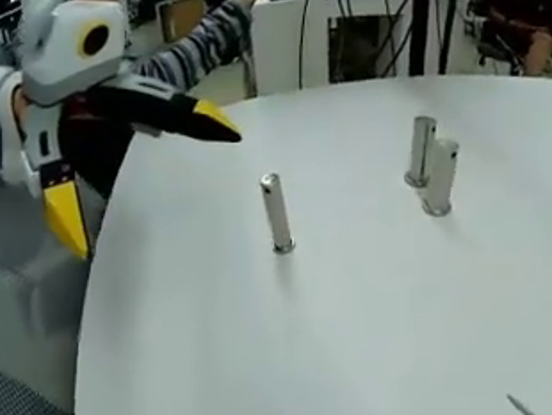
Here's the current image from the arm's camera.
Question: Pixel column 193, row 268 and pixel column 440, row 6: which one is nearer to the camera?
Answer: The closer one is pixel column 193, row 268.

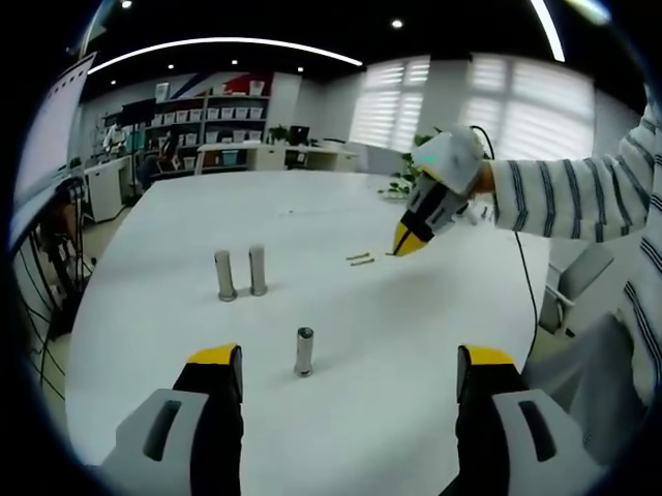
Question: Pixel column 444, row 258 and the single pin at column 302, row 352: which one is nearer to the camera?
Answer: The closer one is the single pin at column 302, row 352.

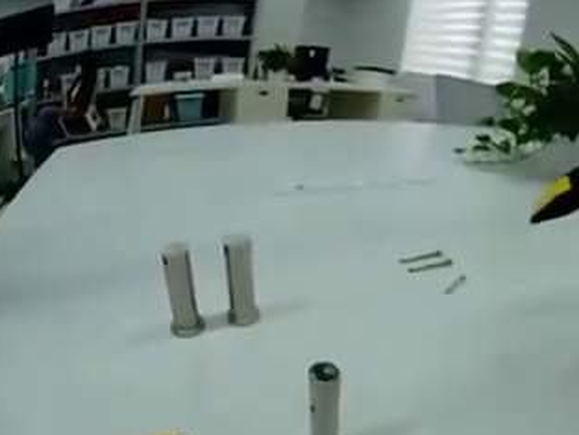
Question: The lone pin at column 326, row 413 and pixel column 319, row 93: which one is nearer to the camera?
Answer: The closer one is the lone pin at column 326, row 413.

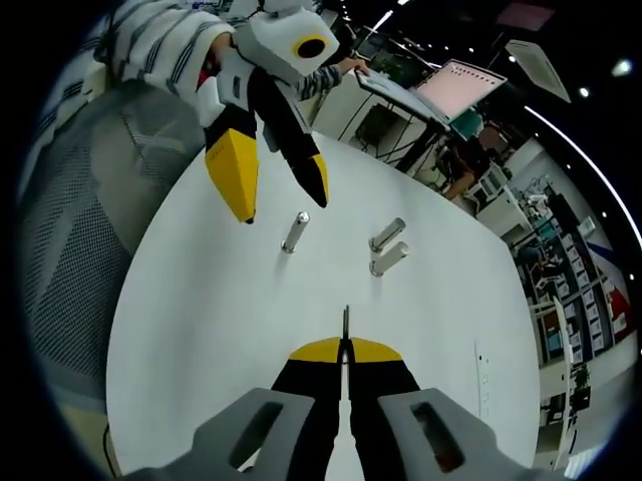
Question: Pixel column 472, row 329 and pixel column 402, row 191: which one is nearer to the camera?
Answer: The closer one is pixel column 472, row 329.

